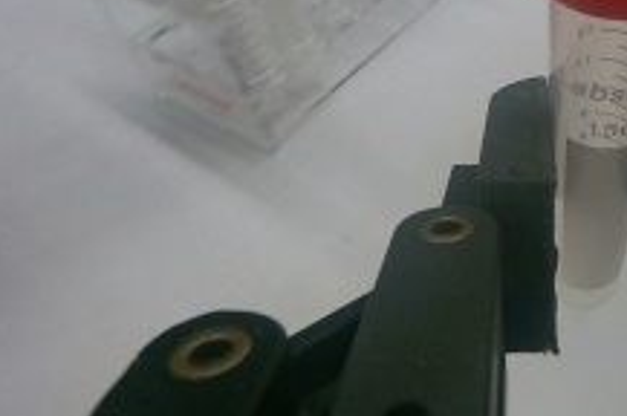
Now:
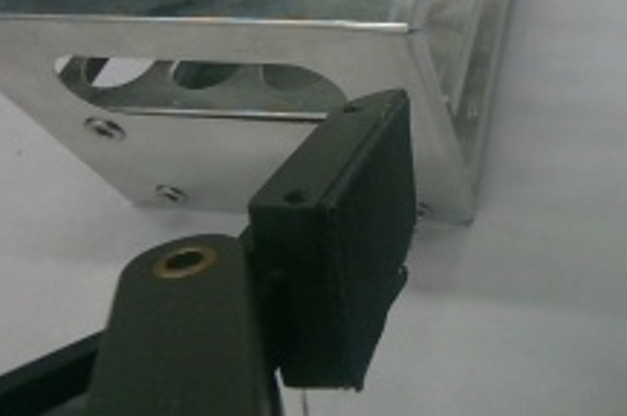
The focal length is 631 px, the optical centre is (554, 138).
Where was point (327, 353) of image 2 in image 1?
on the gripper
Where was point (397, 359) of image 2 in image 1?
out of view
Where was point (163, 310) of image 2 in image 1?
on the gripper
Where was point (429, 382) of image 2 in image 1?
out of view
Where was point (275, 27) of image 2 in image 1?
out of view
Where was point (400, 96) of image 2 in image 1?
on the gripper
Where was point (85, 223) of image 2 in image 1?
out of view
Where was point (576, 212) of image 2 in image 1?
out of view
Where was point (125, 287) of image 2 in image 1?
on the gripper
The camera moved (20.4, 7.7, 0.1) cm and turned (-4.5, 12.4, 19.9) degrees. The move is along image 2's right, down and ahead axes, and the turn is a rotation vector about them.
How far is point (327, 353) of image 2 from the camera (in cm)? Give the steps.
In image 1: it moves with the camera, so can't triangulate
Depth: about 7.4 cm
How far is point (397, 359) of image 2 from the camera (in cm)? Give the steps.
In image 1: out of view, so can't triangulate
Depth: about 14.9 cm
